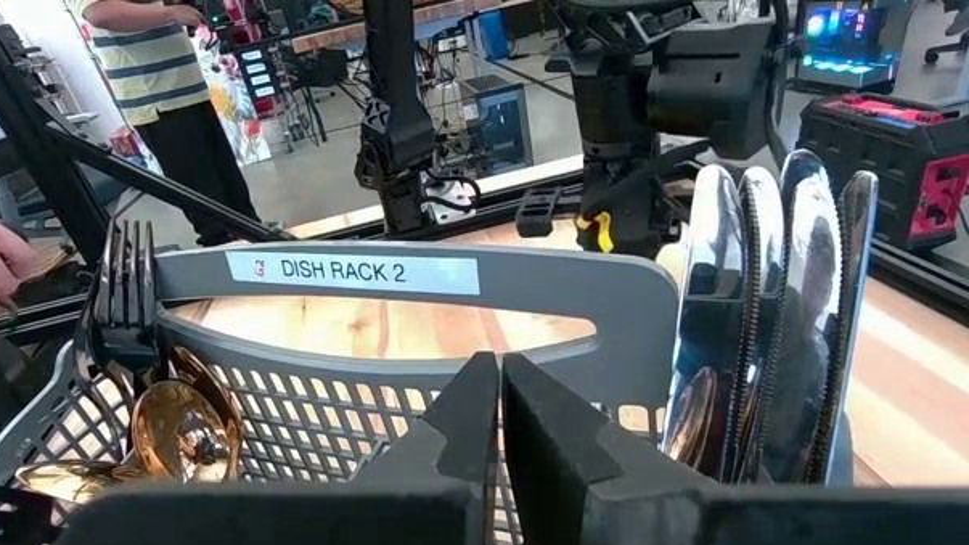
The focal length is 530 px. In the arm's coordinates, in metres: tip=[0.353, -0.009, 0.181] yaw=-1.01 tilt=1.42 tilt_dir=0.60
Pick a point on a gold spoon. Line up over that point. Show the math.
Gold spoon: pixel (182, 426)
Going straight down, the gripper lands: below the picture
Offset right in the picture ≈ -0.142 m
Offset up in the picture ≈ 0.076 m
Picture right, in the arm's axes = (cos(yaw), sin(yaw)) = (cos(-1.01), sin(-1.01)) = (0.532, -0.847)
Picture up, in the arm's axes = (-sin(yaw), cos(yaw)) = (0.847, 0.532)
Move = offset right × picture right + offset up × picture up = -0.142 × (0.532, -0.847) + 0.076 × (0.847, 0.532) = (-0.011, 0.161) m
Target = tip + move = (0.353, -0.009) + (-0.011, 0.161) = (0.342, 0.152) m
Length of the move = √((-0.011)² + 0.161²) = 0.161 m
Lined up before the move (within 0.02 m)? 0.161 ≥ 0.02, so no
